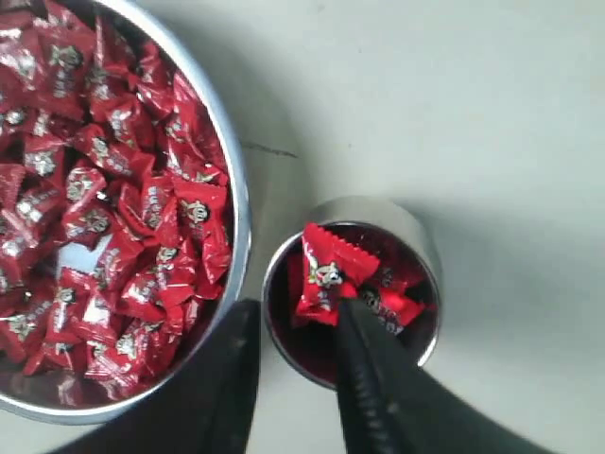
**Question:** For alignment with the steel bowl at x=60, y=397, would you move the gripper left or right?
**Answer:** Left.

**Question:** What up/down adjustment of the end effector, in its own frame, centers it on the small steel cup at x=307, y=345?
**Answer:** Down by 48 mm.

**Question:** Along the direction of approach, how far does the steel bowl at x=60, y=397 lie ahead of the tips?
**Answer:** Approximately 111 mm.

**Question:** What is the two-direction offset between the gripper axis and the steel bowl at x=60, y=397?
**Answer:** Left by 134 mm / down by 121 mm.

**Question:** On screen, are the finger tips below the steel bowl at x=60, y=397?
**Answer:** No.

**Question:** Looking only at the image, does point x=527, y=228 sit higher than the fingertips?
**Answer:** Yes.

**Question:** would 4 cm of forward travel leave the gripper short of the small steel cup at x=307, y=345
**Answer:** Yes.

